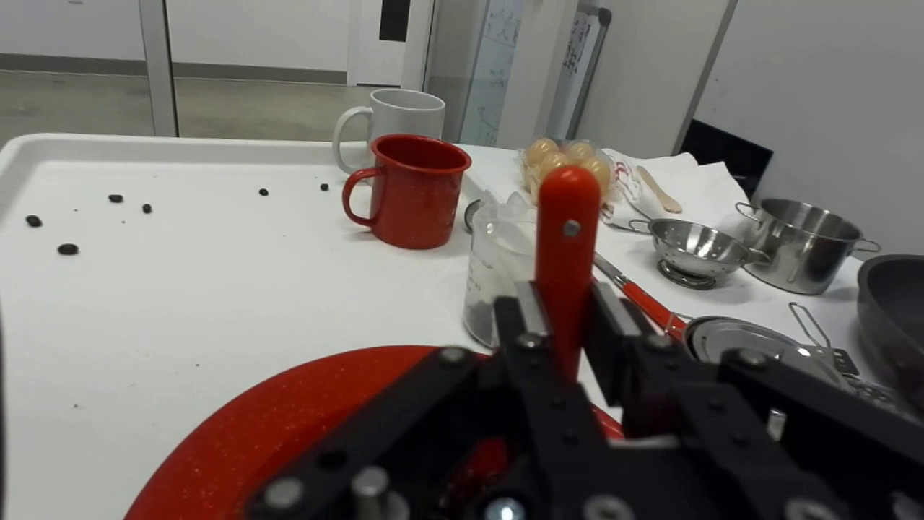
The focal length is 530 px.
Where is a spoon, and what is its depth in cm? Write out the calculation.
Position in the image: (569, 239)
Endpoints: (534, 271), (591, 274)
Span in pixels = sqrt((591 - 534)^2 + (274 - 271)^2) = 57 px
True span: about 1.7 cm
Depth = focal length * true span / span in pixels = 530 * 1.7 / 57 = 15.8 cm
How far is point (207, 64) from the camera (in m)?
2.922
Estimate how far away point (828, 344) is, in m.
0.441
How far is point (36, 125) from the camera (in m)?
2.105
